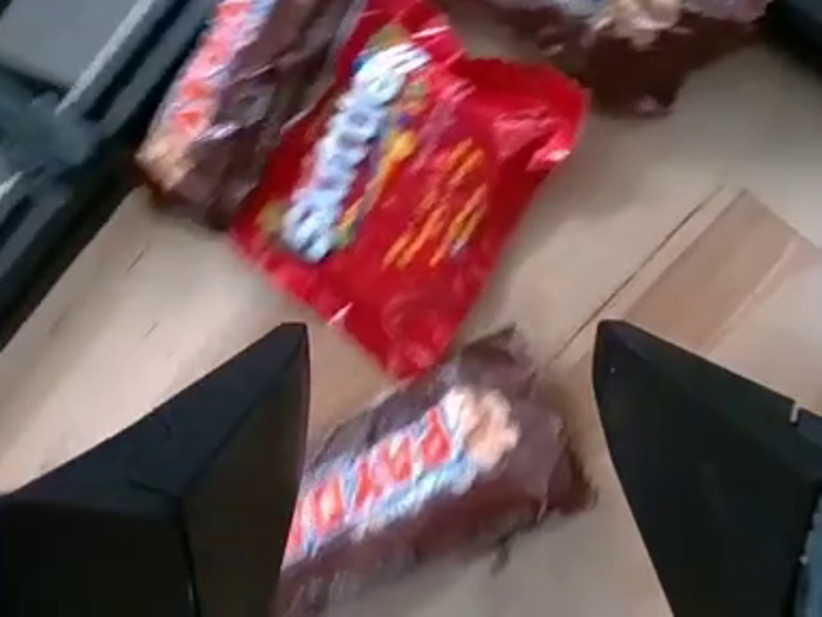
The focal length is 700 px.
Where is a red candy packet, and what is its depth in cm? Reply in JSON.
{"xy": [418, 155], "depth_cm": 15.9}
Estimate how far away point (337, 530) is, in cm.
15.5
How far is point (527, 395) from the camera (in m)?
0.148
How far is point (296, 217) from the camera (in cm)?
17.4
